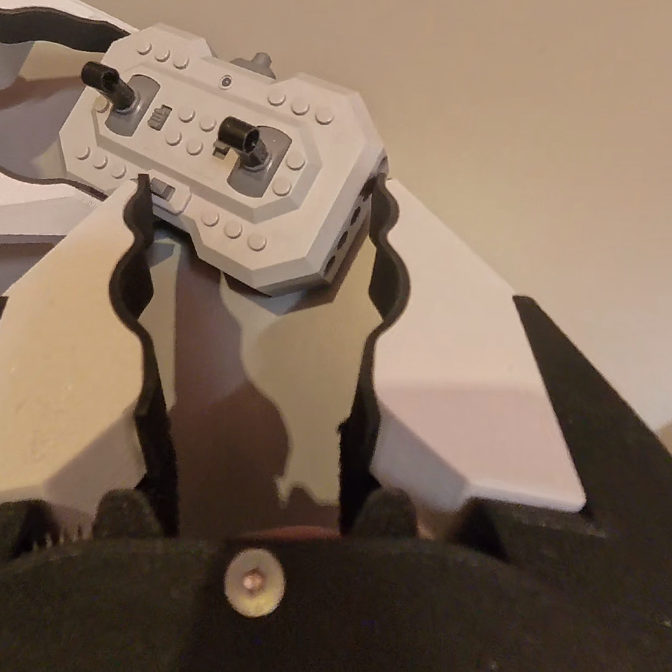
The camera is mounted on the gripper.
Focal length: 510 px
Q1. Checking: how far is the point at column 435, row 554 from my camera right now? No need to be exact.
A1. I'd say 2 in.

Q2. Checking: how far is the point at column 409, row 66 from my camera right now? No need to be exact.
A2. I'd say 7 in.

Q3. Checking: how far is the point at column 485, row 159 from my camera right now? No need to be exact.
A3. I'd say 6 in.

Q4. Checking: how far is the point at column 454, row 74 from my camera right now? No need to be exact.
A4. I'd say 6 in.

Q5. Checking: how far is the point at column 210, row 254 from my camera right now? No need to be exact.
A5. I'd say 6 in.

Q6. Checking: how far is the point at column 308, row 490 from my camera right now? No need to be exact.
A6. I'd say 7 in.

